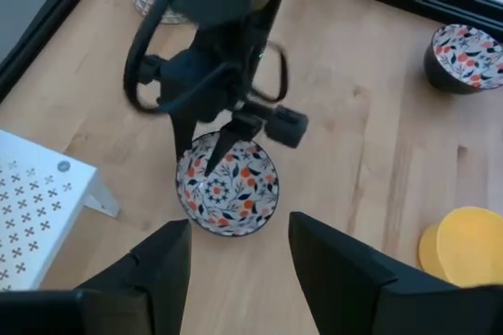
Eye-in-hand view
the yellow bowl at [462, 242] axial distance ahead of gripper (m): 0.231
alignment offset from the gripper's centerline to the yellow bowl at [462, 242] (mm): right 312 / down 161
